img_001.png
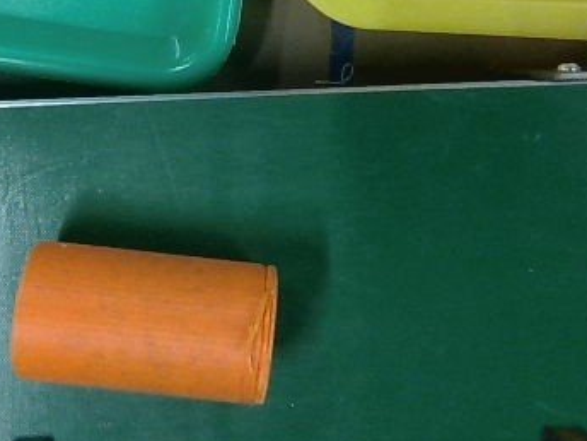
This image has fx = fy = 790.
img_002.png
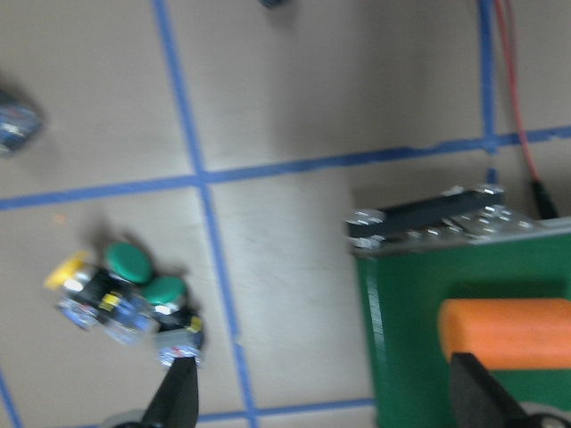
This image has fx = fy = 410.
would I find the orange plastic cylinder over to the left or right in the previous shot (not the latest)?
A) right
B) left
B)
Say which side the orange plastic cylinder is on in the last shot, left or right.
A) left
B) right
B)
